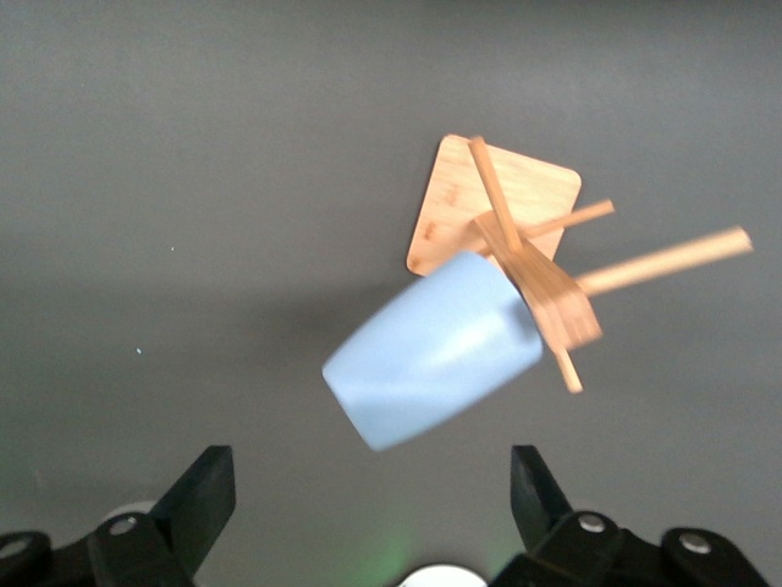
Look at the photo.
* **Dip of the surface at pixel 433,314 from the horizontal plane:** 48°
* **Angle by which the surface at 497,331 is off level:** 19°
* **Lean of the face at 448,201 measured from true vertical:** 88°
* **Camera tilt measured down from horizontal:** 74°
